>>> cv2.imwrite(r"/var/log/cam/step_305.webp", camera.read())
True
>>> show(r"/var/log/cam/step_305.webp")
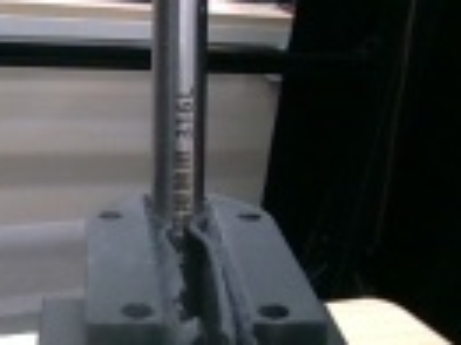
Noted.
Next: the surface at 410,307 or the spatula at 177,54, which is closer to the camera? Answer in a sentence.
Of the surface at 410,307 and the spatula at 177,54, the lower depth value goes to the spatula at 177,54.
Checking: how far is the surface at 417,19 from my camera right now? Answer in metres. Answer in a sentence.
The depth at the surface at 417,19 is 1.38 m.
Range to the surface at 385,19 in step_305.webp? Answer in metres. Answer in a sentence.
The camera sees the surface at 385,19 in step_305.webp at a depth of 1.41 m.
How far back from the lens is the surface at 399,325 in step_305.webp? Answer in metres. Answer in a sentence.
The surface at 399,325 in step_305.webp has a depth from the camera of 0.67 m.
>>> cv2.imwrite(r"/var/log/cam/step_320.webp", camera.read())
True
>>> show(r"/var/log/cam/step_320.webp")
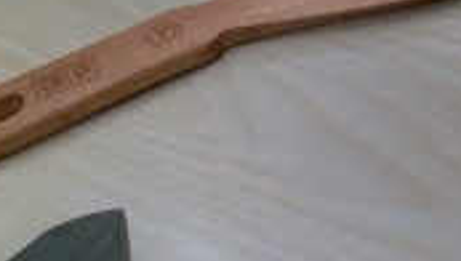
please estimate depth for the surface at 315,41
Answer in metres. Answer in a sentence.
Along the camera's viewing axis, the surface at 315,41 is 0.19 m out.
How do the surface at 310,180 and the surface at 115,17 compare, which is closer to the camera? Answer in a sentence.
The nearer to the camera, of the surface at 310,180 and the surface at 115,17, is the surface at 310,180.
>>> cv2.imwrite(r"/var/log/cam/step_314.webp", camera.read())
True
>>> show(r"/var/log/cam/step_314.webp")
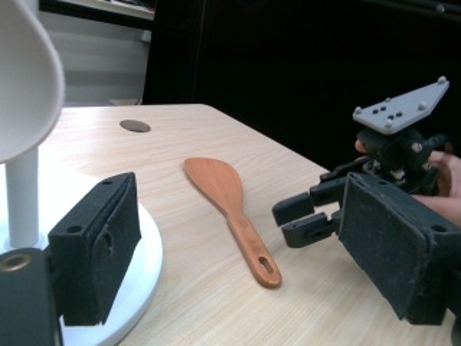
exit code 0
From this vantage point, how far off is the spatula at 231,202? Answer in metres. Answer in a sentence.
In camera coordinates, the spatula at 231,202 has a depth of 0.36 m.
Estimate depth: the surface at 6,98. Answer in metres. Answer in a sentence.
The camera's distance to the surface at 6,98 comes out to 0.11 m.
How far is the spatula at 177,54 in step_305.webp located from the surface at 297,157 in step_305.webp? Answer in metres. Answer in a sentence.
A straight line from the spatula at 177,54 in step_305.webp to the surface at 297,157 in step_305.webp would be 1.37 m long.
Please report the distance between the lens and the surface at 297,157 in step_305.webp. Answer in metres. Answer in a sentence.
The surface at 297,157 in step_305.webp lies at roughly 1.46 m from the camera.
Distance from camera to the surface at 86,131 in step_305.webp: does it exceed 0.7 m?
Yes
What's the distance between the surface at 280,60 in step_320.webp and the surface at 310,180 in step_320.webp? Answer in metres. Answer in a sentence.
In the real scene, the surface at 280,60 in step_320.webp and the surface at 310,180 in step_320.webp are separated by 0.05 m, point to point.
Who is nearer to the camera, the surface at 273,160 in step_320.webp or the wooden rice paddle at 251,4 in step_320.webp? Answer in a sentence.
From the camera's viewpoint, the closer of the surface at 273,160 in step_320.webp and the wooden rice paddle at 251,4 in step_320.webp is the surface at 273,160 in step_320.webp.
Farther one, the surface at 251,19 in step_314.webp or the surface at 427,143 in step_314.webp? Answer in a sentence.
Of the surface at 251,19 in step_314.webp and the surface at 427,143 in step_314.webp, the one with the larger depth is the surface at 251,19 in step_314.webp.
